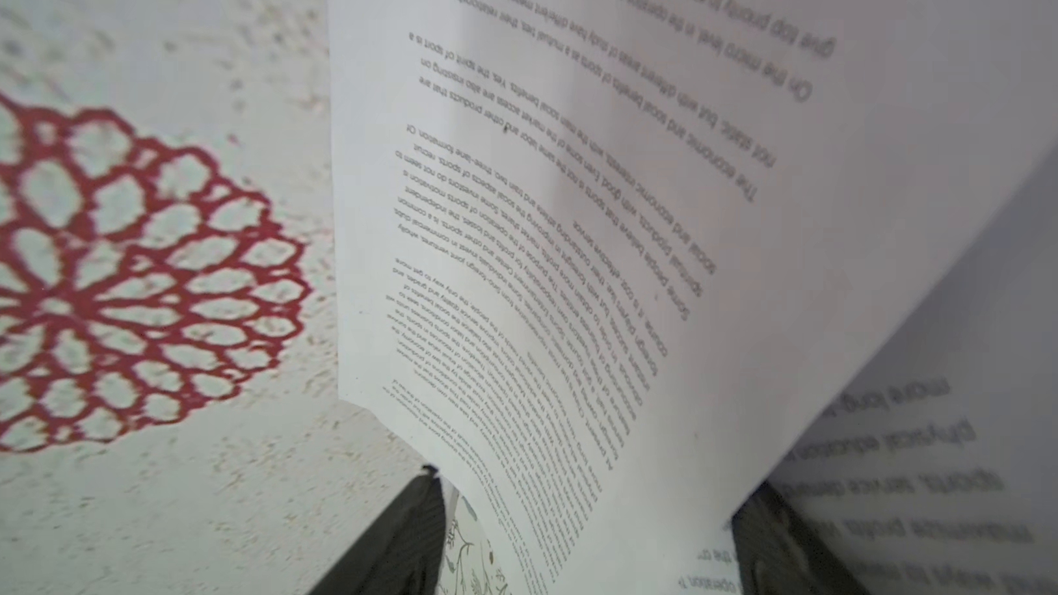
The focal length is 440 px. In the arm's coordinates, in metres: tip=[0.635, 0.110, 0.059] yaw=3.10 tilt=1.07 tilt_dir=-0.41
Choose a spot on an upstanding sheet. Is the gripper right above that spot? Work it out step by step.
Upstanding sheet: at (577, 212)
Going straight down, the gripper lands at: (694, 454)
Error right in the image ~ -0.046 m
Error up in the image ~ 0.055 m
Image right, in the arm's axes = (cos(yaw), sin(yaw)) = (cos(3.10), sin(3.10)) = (-0.999, 0.042)
Image up, in the arm's axes = (-sin(yaw), cos(yaw)) = (-0.042, -0.999)
Move = error right * image right + error up * image up = -0.046 * (-0.999, 0.042) + 0.055 * (-0.042, -0.999) = (0.044, -0.057) m
Target = tip + move = (0.635, 0.110) + (0.044, -0.057) = (0.679, 0.053) m
Length of the move = sqrt(0.044**2 + (-0.057)**2) = 0.072 m
Lined up (within 0.02 m)? 0.072 >= 0.02, so no
